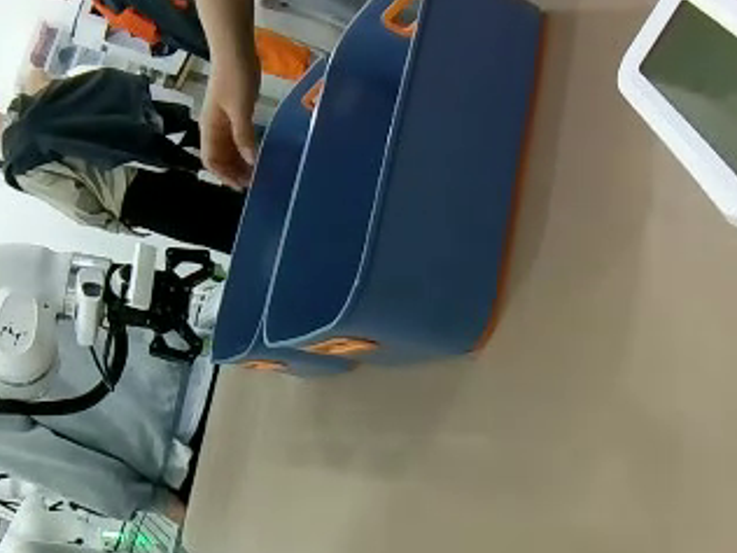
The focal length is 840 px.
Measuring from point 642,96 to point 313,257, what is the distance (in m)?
0.359

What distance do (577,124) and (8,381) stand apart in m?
0.778

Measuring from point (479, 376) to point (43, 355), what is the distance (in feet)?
2.172

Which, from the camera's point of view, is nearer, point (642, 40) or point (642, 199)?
point (642, 40)

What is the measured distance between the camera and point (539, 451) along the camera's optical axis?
1.414 ft

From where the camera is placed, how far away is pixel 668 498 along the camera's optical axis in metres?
0.334

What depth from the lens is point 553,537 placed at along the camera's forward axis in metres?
0.398

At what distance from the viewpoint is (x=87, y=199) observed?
2.841m

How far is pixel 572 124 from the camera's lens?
0.501m

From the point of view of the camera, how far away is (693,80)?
1.083ft

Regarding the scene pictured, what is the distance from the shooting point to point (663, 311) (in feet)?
1.224

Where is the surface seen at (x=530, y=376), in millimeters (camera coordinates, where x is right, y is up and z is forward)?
(91, -55, 462)

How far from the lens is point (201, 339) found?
41.88 inches

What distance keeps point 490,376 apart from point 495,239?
8.6 centimetres

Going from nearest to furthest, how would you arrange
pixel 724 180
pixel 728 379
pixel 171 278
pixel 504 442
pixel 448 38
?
pixel 724 180, pixel 728 379, pixel 504 442, pixel 448 38, pixel 171 278

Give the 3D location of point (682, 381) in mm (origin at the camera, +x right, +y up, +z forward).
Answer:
(137, -43, 349)

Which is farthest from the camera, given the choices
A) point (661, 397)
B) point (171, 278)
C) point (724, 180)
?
point (171, 278)

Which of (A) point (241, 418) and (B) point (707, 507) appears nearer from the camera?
(B) point (707, 507)

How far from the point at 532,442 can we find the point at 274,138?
0.534 meters

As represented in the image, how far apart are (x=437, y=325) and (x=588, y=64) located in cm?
18.7

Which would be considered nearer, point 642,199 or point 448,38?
point 642,199

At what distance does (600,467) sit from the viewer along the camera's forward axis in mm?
381

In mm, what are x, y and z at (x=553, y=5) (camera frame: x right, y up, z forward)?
(129, 192, 566)
